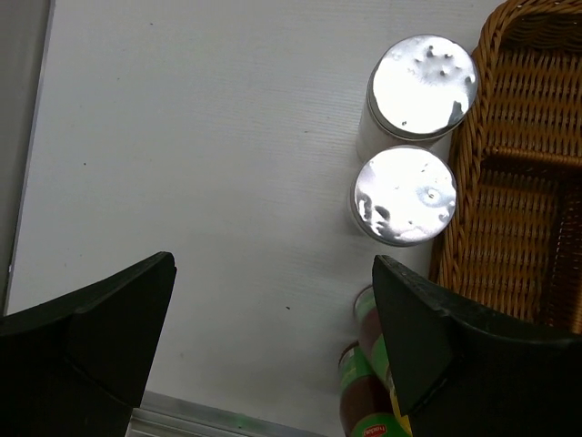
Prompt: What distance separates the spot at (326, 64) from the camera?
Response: 35.2cm

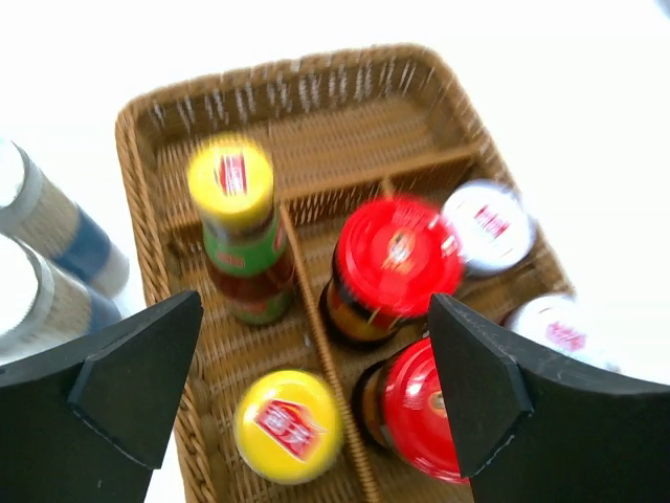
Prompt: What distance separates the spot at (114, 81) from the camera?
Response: 40.4cm

